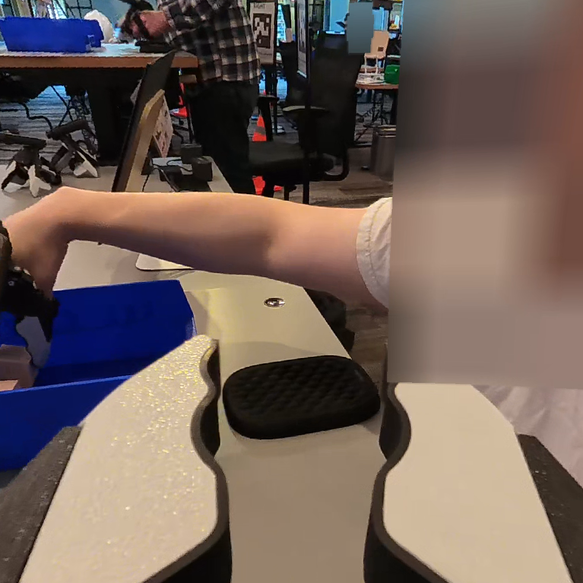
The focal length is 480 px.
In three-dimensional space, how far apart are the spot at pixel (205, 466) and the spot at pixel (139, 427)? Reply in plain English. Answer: Between the spot at pixel (205, 466) and the spot at pixel (139, 427), the distance is 18 mm.
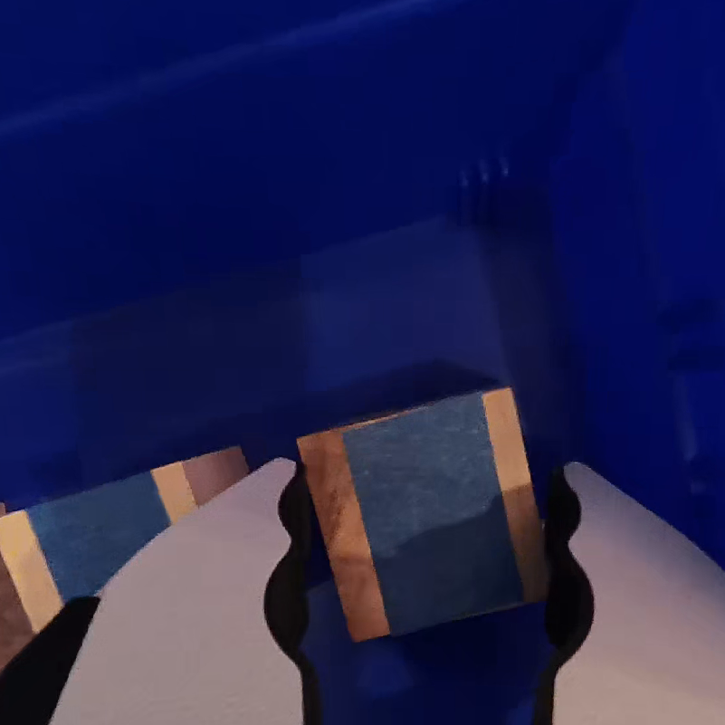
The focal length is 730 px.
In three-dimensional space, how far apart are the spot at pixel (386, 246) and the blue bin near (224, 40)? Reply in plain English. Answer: Between the spot at pixel (386, 246) and the blue bin near (224, 40), the distance is 80 mm.
